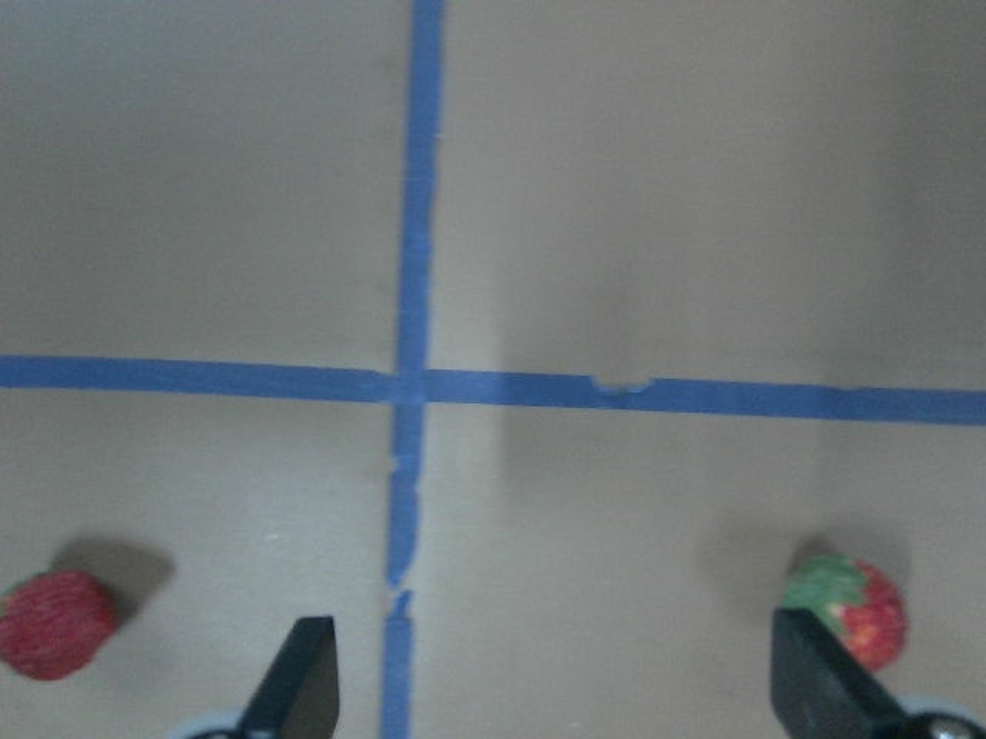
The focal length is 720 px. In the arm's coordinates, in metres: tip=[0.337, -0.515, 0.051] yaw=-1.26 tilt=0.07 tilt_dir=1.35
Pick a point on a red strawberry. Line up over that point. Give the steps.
Red strawberry: at (56, 616)
Spot straight below the gripper: (549, 553)
Gap right in the image ≈ -0.140 m
Gap up in the image ≈ -0.011 m
Image right, in the arm's axes = (cos(yaw), sin(yaw)) = (cos(-1.26), sin(-1.26)) = (0.306, -0.952)
Image up, in the arm's axes = (-sin(yaw), cos(yaw)) = (0.952, 0.306)
Move = gap right * image right + gap up * image up = -0.140 * (0.306, -0.952) + (-0.011) * (0.952, 0.306) = (-0.053, 0.130) m
Goal = tip + move = (0.337, -0.515) + (-0.053, 0.130) = (0.284, -0.385) m
Length of the move = sqrt((-0.053)^2 + 0.130^2) = 0.140 m
Already lined up (within 0.02 m)? 0.140 >= 0.02, so no
